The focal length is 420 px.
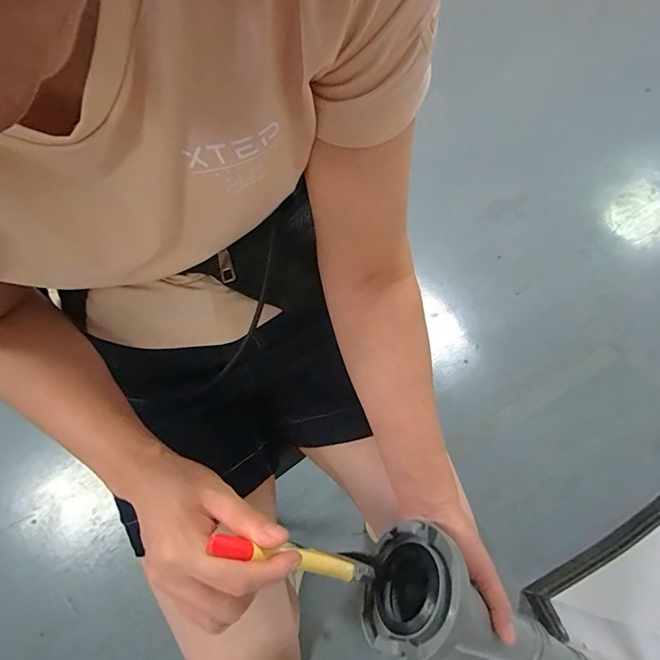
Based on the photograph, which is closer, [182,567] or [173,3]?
[173,3]

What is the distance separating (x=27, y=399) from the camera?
0.333 meters

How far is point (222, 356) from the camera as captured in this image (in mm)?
431

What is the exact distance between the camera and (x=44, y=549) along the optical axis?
925mm

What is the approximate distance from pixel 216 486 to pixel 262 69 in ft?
0.830

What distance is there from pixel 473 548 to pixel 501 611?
51 millimetres

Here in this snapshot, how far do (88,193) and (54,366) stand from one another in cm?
17.6

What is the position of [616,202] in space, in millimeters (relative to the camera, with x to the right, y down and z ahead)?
(911, -403, 1355)

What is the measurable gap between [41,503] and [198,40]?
1.112 m

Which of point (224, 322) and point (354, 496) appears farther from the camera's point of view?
point (354, 496)

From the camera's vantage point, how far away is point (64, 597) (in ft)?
2.818

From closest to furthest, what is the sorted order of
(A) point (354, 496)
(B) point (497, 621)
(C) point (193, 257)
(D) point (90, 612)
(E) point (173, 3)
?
1. (E) point (173, 3)
2. (C) point (193, 257)
3. (B) point (497, 621)
4. (A) point (354, 496)
5. (D) point (90, 612)

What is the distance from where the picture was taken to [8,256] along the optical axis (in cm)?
24.9

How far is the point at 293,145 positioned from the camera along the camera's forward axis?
24.8cm

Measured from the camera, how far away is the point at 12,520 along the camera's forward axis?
0.972 m

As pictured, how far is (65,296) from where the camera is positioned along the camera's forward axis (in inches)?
16.23

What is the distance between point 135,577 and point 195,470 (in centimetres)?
79.6

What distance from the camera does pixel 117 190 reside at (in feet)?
0.776

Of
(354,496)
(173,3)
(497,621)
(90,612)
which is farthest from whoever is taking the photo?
(90,612)

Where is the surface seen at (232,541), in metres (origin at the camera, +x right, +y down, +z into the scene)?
(-0.060, 0.130, 0.259)

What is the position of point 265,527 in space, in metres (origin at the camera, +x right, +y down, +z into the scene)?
(-0.042, 0.128, 0.272)

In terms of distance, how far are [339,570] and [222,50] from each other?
327mm

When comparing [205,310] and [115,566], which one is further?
[115,566]
